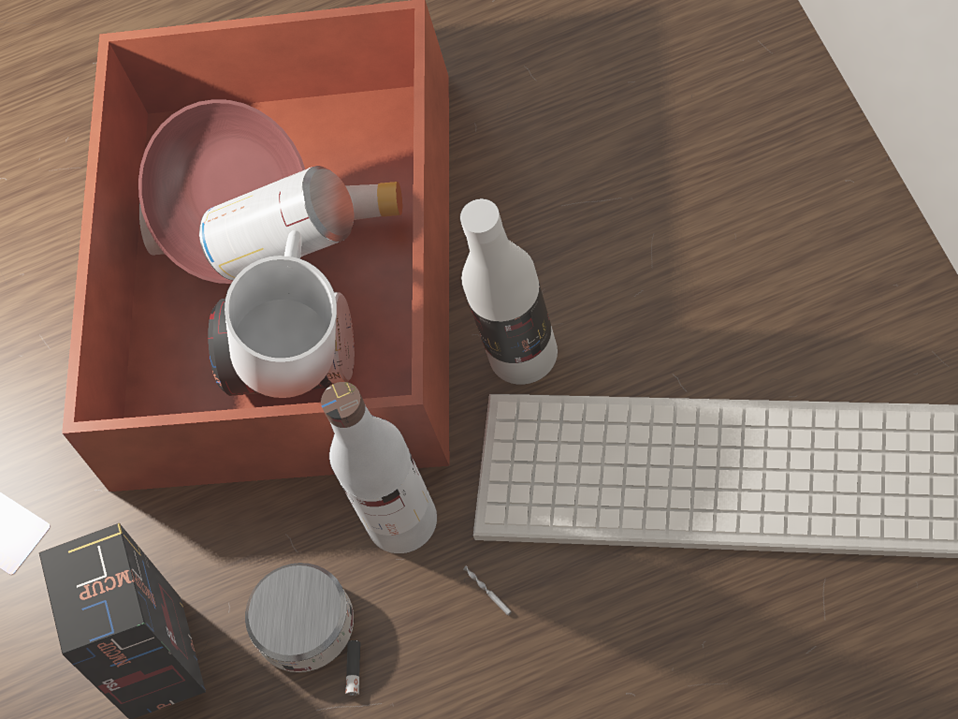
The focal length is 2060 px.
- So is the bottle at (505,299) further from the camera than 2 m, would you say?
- Nope
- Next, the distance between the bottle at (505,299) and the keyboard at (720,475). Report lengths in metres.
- Approx. 0.23 m
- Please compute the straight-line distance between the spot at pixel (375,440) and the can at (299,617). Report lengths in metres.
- Approx. 0.19 m
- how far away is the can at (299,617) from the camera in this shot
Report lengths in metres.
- Approx. 1.67 m
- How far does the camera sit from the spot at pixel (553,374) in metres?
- Approx. 1.77 m
